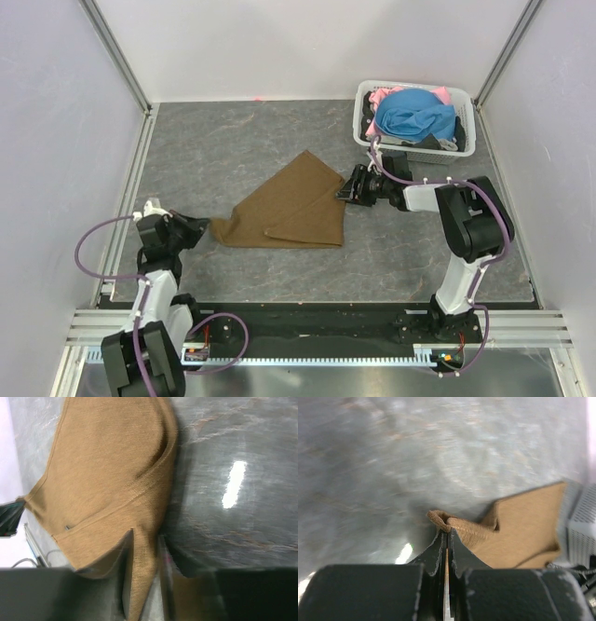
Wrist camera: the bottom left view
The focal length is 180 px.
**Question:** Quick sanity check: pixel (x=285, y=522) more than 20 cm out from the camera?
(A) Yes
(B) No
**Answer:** B

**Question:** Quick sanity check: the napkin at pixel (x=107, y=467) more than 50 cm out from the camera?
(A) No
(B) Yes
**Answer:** A

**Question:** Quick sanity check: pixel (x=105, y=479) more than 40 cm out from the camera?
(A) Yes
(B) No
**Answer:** B

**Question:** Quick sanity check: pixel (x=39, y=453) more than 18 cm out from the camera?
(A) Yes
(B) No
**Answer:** A

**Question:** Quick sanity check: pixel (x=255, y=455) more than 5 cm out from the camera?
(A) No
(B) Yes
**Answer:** B

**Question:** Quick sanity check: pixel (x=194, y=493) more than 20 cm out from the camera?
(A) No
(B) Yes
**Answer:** A

